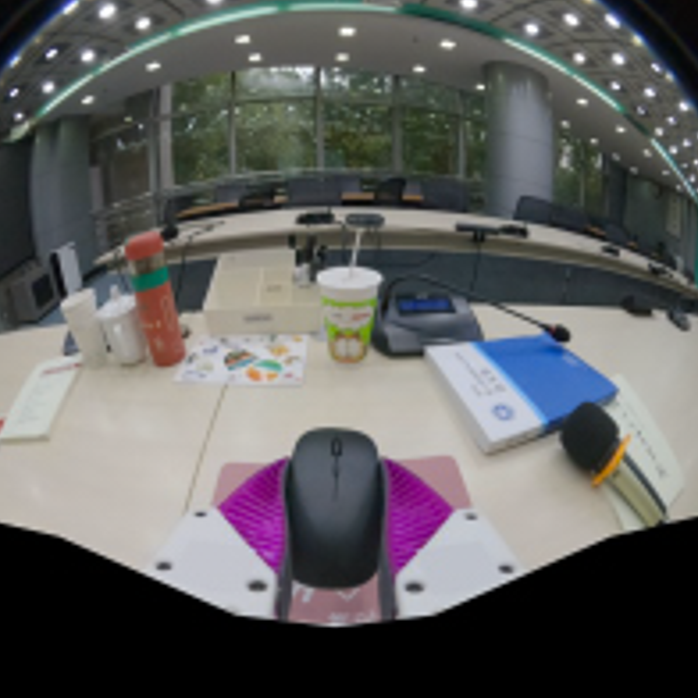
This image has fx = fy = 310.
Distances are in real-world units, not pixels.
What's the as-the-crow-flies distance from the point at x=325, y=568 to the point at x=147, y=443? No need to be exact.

approximately 33 cm

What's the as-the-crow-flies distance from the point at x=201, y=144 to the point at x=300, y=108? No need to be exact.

approximately 171 cm

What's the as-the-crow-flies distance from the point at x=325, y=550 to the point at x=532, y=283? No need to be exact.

approximately 343 cm

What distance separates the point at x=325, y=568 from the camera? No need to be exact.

approximately 11 cm

